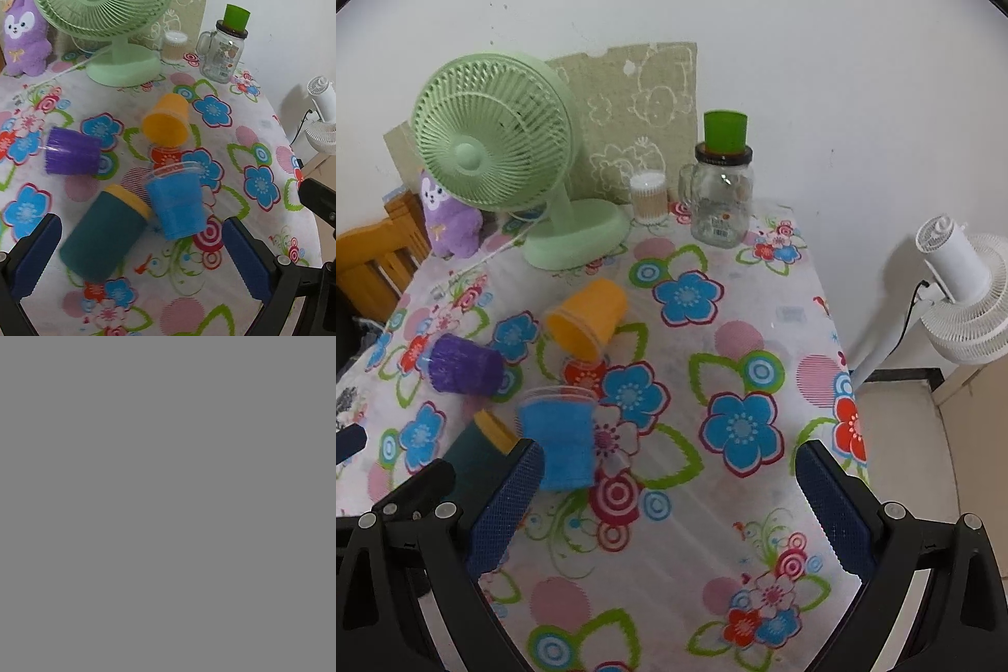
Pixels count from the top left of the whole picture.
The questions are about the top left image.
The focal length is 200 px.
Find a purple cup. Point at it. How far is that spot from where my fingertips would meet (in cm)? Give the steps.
Where the fingertips would meet: pixel (140, 210), depth ≈ 13.1 cm
Purple cup: pixel (71, 152), depth ≈ 24.4 cm
Forward = object depth − fingertip depth = 24.4 − 13.1 = 11.3 cm
Right of the fingertips ≈ -8.7 cm
Down from the fingertips ≈ -4.2 cm
Straight-line distance = √(forward² + right² + down²) = √(11.3² + (-8.7)² + (-4.2)²) = 14.9 cm
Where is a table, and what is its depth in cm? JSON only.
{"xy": [242, 133], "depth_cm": 35.0}
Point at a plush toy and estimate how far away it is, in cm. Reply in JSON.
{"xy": [25, 36], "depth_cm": 33.2}
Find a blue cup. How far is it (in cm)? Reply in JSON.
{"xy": [176, 201], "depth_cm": 22.4}
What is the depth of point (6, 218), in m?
0.242
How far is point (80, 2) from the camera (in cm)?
20.7
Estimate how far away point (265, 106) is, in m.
0.404
